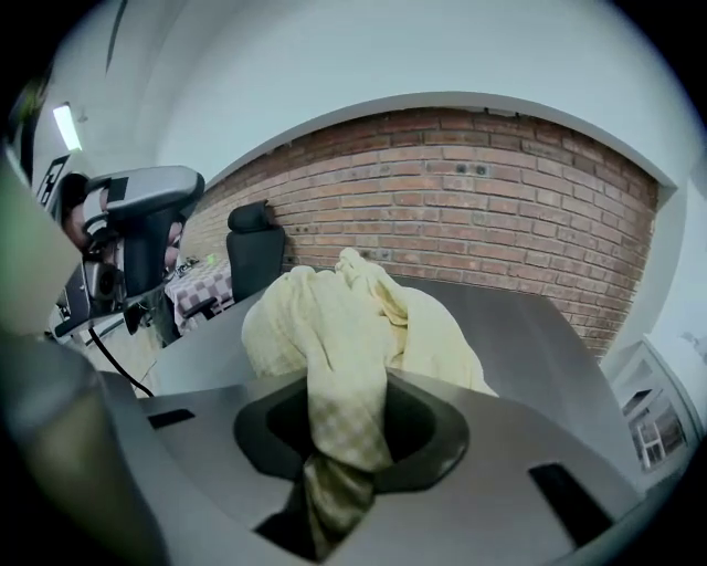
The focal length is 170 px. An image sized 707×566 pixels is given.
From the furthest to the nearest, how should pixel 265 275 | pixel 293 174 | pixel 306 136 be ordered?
pixel 265 275
pixel 293 174
pixel 306 136

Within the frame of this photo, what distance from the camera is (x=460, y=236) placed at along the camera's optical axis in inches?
21.46

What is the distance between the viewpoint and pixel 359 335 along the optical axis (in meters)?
0.107

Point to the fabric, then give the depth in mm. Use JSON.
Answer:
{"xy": [343, 320], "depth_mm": 111}

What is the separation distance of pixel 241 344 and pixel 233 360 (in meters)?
0.058

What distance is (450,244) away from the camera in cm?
57.4

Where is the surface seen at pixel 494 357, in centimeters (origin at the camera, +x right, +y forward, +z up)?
(31.0, 28.8, -16.1)

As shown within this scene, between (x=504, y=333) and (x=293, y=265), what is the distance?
1020mm

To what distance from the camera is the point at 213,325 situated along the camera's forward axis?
17.52 inches

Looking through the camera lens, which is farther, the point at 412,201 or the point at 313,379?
the point at 412,201

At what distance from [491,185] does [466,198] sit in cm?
10.1

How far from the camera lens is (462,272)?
591 mm

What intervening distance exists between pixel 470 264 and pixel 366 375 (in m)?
0.658

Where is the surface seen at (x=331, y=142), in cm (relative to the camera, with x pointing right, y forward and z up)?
(-9.7, 58.5, 61.5)

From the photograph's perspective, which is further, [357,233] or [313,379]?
[357,233]

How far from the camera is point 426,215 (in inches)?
22.38

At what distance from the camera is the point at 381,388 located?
9.2 centimetres

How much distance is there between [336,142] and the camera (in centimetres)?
57.9
